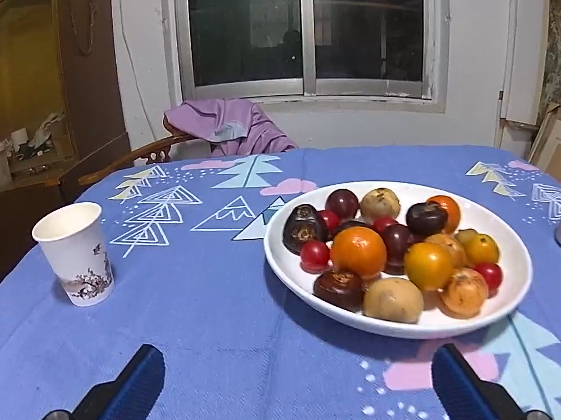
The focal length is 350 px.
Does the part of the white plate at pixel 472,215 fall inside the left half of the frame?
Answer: no
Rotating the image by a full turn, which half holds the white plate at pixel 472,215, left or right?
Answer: right
